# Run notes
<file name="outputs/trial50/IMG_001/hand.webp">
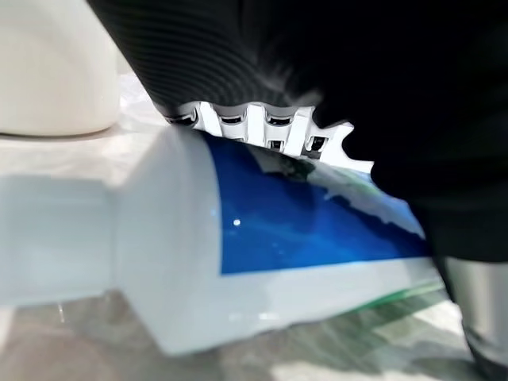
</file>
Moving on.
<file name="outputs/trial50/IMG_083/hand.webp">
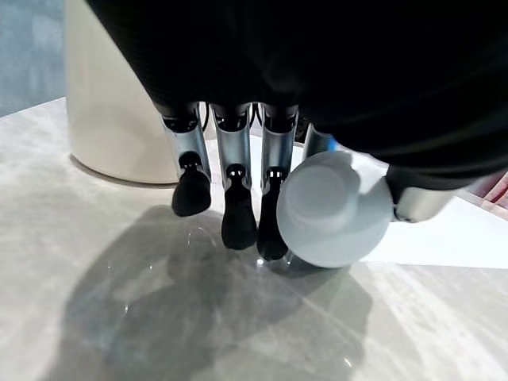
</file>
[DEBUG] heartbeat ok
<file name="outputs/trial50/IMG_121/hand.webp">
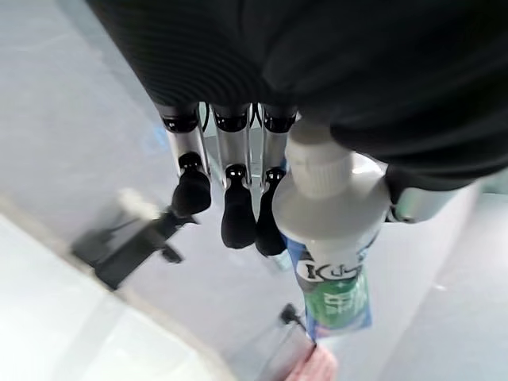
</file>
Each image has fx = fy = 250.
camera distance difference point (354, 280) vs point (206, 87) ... 1.6 inches.
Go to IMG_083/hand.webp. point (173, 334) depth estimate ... 3.5 inches.
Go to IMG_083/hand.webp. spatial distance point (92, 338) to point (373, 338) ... 4.4 inches.
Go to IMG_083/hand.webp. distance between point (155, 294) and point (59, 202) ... 3.3 inches.
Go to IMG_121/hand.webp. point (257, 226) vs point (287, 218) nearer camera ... Point (287, 218).
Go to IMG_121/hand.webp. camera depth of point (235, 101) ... 2.9 inches.
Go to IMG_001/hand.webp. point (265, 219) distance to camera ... 2.9 inches.
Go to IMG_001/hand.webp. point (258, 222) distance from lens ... 2.9 inches.
